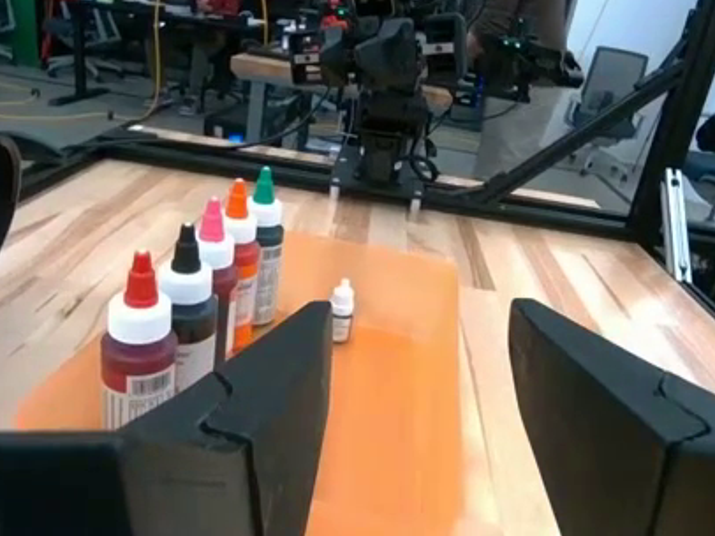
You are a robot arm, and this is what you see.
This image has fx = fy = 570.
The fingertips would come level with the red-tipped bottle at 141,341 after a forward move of 5.1 inches.
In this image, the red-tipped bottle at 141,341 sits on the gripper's left.
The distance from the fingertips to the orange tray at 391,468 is 9.9 inches.
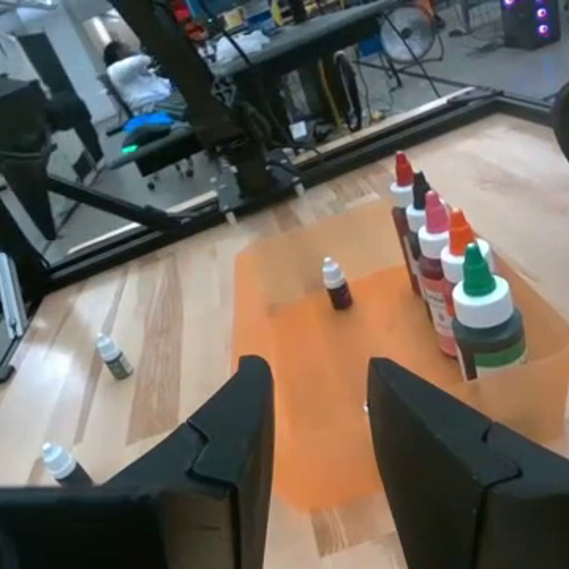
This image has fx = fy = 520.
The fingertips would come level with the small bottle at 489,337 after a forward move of 5.1 inches.
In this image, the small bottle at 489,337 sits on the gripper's right.
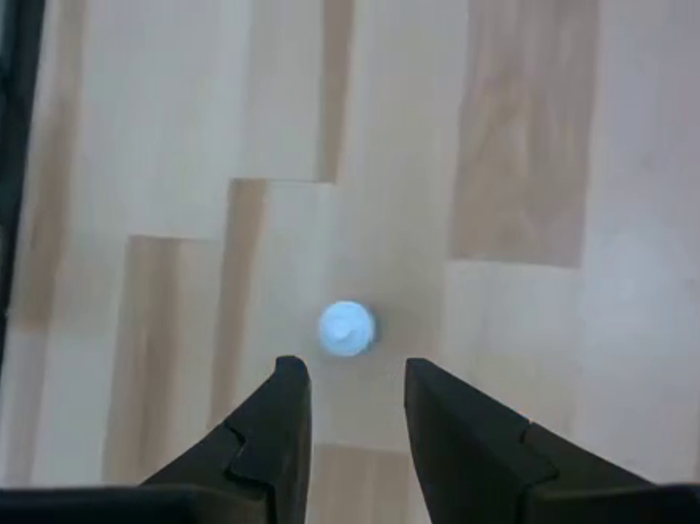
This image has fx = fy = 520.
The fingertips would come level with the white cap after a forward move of 1.7 inches.
